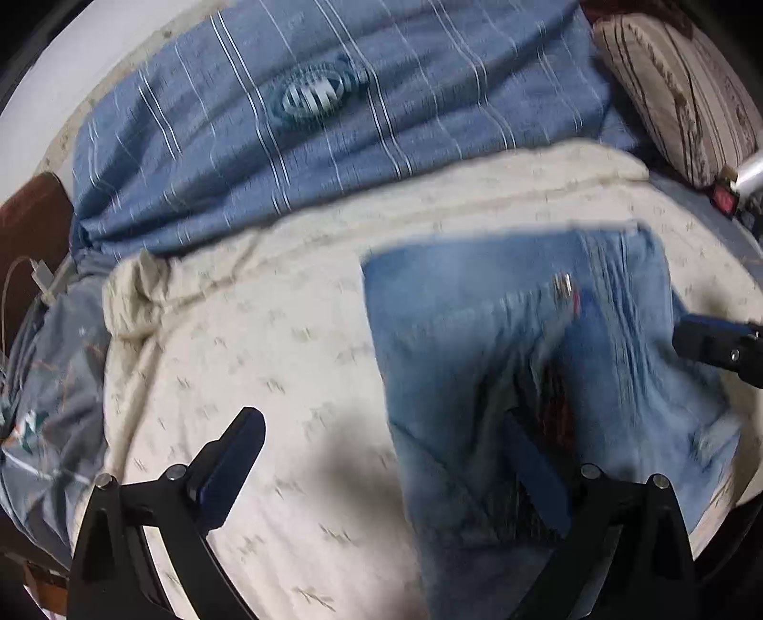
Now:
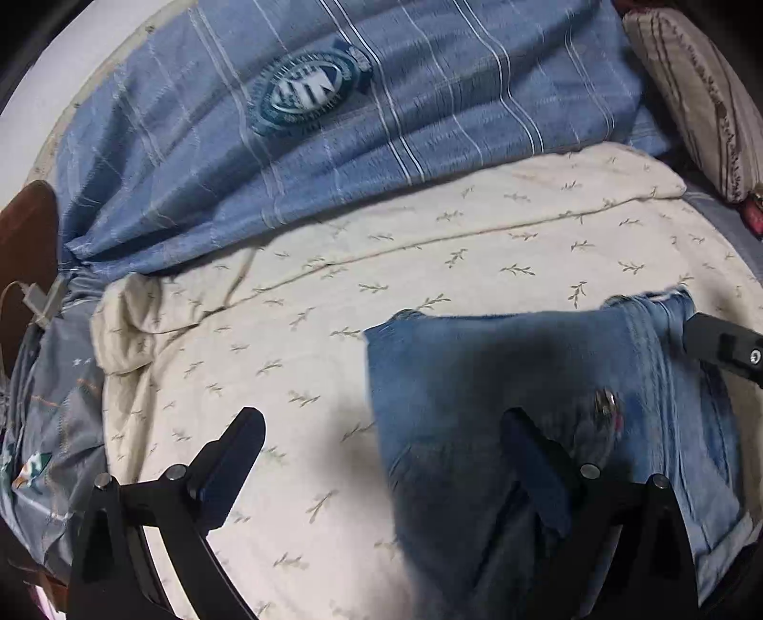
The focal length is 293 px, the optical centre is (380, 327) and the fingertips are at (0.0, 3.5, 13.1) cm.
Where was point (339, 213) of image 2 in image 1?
[337, 200]
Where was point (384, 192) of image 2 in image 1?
[377, 181]
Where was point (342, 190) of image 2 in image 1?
[341, 178]
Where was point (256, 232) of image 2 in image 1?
[263, 215]
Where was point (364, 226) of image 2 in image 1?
[359, 208]
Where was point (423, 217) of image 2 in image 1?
[410, 200]
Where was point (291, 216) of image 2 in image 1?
[296, 201]
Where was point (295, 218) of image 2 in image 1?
[300, 203]
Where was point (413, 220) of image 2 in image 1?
[401, 202]
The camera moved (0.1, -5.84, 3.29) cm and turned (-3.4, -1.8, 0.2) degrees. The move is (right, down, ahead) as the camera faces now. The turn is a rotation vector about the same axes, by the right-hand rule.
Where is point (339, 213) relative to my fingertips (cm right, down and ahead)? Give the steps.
Match in image 1: (337, 200)
Lens distortion: too large to triangulate
Estimated depth ≈ 30.9 cm
Right of the camera ≈ -4.5 cm
Down from the camera ≈ -12.8 cm
From the fingertips = (right, down, depth) − fingertips = (-4.5, -12.8, 30.9) − (0.0, 3.5, 13.1) = (-4.5, -16.3, 17.8) cm
Is that point where the fingertips would close? no
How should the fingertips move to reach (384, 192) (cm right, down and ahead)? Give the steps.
Match in image 1: (377, 181)
Lens distortion: too large to triangulate
Estimated depth ≈ 30.6 cm
Right of the camera ≈ 0.5 cm
Down from the camera ≈ -15.2 cm
From the fingertips = (right, down, depth) − fingertips = (0.5, -15.2, 30.6) − (0.0, 3.5, 13.1) = (0.5, -18.7, 17.5) cm
Is that point where the fingertips would close? no
